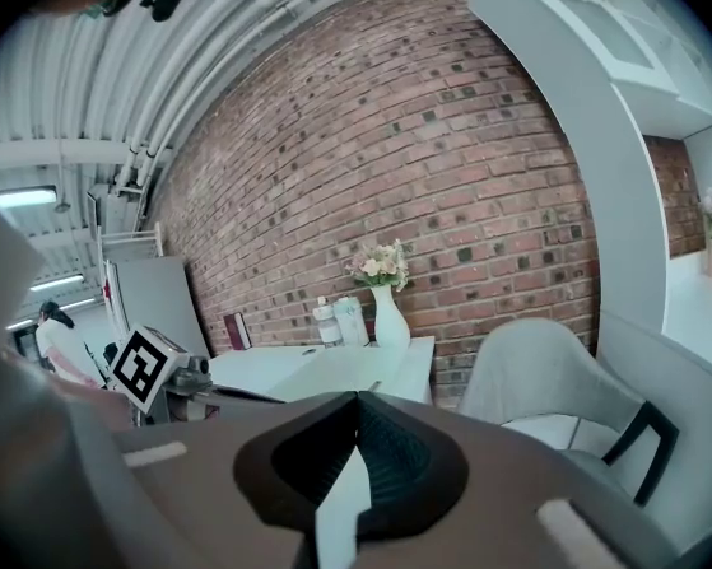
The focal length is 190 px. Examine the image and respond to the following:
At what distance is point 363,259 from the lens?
0.508m

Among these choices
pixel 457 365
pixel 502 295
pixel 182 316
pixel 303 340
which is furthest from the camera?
pixel 182 316

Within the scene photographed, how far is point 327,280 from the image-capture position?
739 mm

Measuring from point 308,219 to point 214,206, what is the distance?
757mm

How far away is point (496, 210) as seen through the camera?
0.469m

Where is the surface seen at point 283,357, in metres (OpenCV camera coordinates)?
(-0.315, 0.311, 0.767)

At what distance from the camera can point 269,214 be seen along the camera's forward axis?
0.807 metres

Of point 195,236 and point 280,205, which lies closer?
point 280,205

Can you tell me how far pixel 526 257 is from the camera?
0.452m

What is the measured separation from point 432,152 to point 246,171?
0.865 meters

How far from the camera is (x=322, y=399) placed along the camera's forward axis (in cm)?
9.0

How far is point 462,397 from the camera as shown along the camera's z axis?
38.4 centimetres

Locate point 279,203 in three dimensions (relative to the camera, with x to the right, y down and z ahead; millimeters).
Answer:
(-329, -355, 774)

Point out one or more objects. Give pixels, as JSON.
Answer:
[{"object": "folder", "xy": [317, 372]}]

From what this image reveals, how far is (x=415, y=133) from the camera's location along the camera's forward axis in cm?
51.7

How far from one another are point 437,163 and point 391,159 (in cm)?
14.6

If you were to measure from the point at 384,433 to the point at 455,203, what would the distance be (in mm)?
610

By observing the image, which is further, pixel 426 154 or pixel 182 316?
pixel 182 316
